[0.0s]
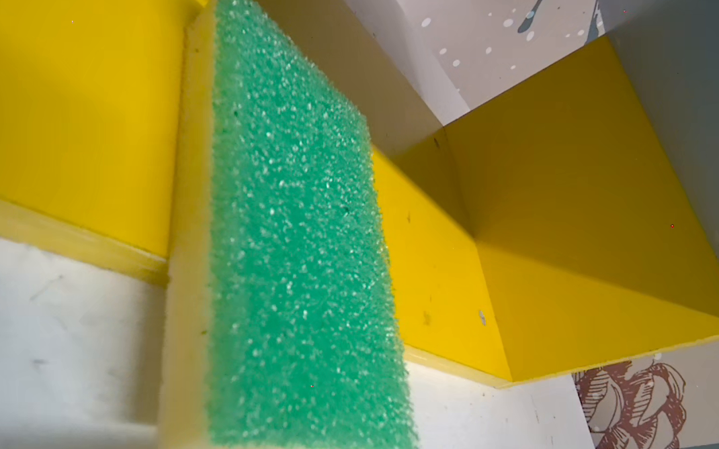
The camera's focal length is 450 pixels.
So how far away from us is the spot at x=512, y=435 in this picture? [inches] 11.6 inches
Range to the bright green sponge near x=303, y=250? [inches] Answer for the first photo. 4.3 inches
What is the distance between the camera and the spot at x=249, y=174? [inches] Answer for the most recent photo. 4.1 inches
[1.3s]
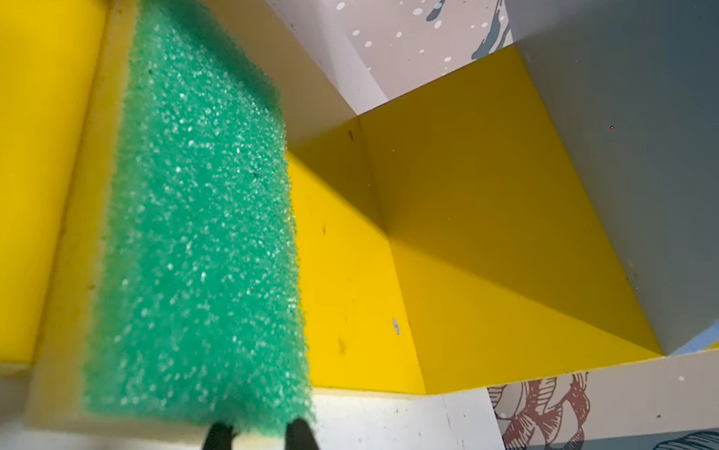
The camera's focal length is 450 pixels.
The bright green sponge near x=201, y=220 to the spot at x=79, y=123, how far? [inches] 1.5 inches
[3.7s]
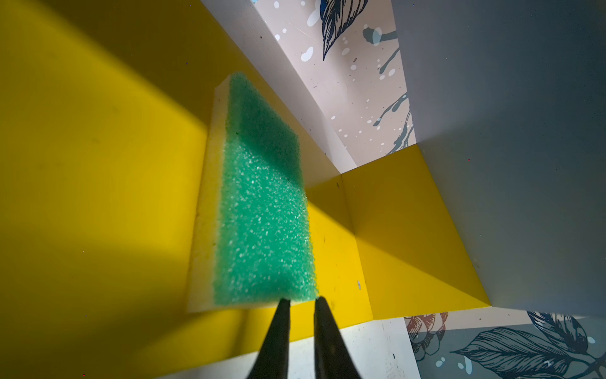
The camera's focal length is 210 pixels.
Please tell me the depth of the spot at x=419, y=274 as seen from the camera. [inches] 9.9 inches
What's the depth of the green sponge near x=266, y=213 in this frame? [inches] 4.1 inches
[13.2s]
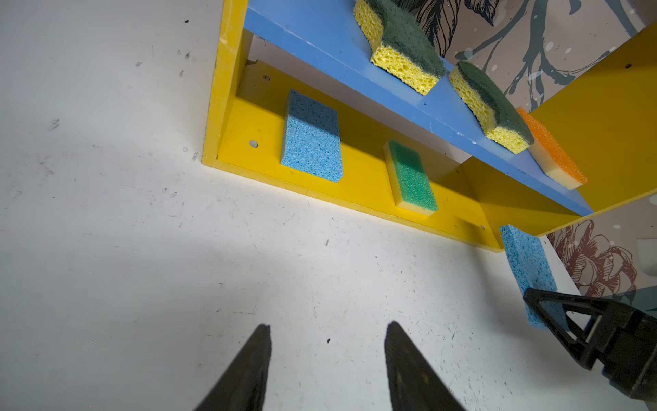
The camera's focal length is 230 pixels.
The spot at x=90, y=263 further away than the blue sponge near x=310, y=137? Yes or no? no
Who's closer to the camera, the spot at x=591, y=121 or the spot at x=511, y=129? the spot at x=511, y=129
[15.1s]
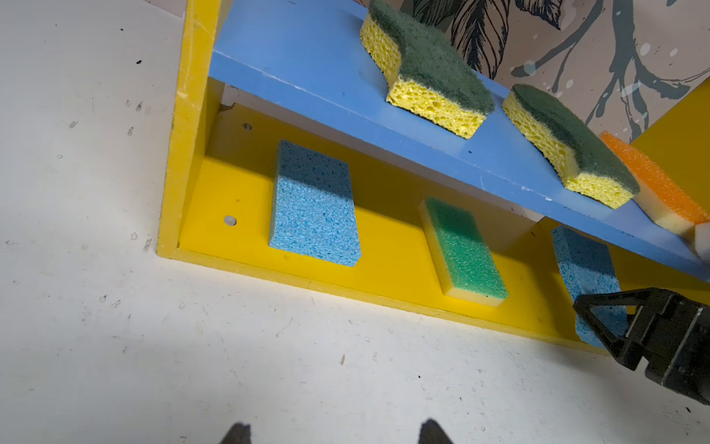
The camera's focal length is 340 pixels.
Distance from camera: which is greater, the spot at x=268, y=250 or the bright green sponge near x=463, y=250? the bright green sponge near x=463, y=250
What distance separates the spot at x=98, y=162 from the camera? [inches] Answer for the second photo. 3.5 inches
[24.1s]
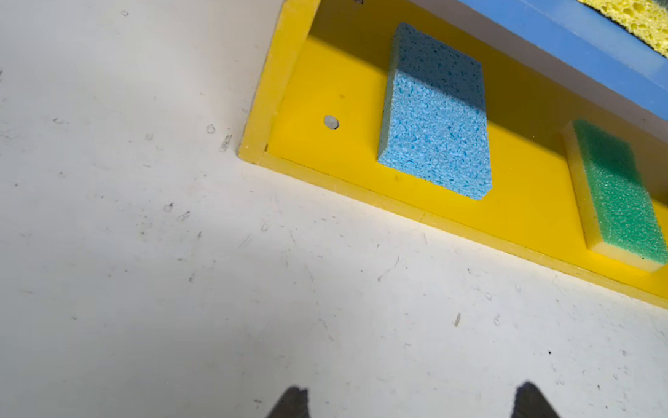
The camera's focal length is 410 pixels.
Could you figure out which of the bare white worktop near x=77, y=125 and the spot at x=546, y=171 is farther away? the spot at x=546, y=171
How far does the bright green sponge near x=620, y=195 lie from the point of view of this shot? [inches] 11.6 inches
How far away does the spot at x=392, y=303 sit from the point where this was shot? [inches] 8.9 inches
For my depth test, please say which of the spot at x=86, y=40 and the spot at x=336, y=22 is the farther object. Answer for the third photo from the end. the spot at x=86, y=40
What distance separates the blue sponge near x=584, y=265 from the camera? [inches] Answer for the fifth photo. 15.1 inches
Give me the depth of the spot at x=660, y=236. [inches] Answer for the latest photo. 11.3 inches
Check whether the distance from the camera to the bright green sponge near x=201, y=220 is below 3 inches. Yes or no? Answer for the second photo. no
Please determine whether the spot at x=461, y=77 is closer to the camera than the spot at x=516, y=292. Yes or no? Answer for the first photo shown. no
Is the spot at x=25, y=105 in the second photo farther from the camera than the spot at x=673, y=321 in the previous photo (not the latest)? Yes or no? no
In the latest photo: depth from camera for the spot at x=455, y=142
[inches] 10.2 inches
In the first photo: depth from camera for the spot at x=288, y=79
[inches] 5.4 inches
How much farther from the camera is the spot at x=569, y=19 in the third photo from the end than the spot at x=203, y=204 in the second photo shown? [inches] 15.8 inches
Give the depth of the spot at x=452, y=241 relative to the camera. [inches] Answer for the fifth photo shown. 14.0 inches
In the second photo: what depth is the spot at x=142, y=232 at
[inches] 3.3 inches
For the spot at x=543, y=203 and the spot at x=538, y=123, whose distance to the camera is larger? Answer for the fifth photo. the spot at x=538, y=123
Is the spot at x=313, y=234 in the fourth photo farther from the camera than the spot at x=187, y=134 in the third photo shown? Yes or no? yes
